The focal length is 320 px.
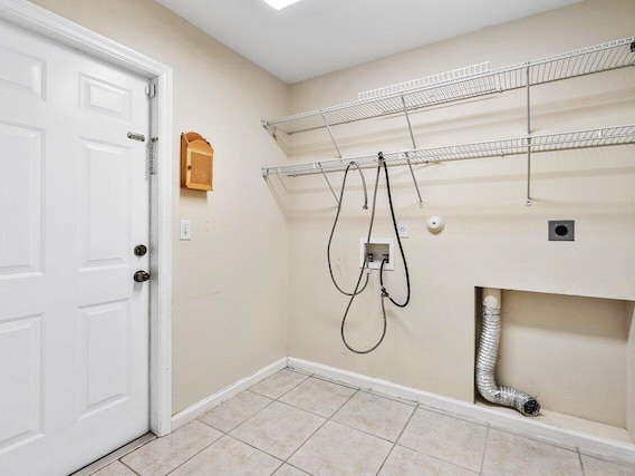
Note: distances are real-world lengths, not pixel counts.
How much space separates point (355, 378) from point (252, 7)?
256 cm

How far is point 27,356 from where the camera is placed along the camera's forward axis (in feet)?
4.83

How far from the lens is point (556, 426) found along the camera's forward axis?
176cm

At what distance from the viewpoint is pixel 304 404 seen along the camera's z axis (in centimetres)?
221

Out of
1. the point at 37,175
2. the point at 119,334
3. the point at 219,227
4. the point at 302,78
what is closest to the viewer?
the point at 37,175

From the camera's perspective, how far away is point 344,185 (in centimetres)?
247

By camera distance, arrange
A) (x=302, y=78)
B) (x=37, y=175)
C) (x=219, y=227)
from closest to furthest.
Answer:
(x=37, y=175), (x=219, y=227), (x=302, y=78)

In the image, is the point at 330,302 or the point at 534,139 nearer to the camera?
the point at 534,139

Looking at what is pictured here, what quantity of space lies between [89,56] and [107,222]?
2.69ft

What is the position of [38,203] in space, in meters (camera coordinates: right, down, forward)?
(-1.24, -0.15, 1.48)

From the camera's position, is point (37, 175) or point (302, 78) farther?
point (302, 78)

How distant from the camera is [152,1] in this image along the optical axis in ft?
5.94

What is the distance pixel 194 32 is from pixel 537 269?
8.29ft

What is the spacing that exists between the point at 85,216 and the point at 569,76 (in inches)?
104

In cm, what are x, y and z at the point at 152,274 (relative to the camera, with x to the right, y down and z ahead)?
(-95, 21, 190)

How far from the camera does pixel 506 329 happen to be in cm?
203

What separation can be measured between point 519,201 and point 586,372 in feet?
3.51

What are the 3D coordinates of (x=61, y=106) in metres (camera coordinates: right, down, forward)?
(-1.18, -0.61, 1.53)

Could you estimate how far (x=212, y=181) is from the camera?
2117 millimetres

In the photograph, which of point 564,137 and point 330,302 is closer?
point 564,137

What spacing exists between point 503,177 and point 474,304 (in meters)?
0.81

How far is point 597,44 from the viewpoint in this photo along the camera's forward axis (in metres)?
1.65

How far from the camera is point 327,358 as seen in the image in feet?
8.63
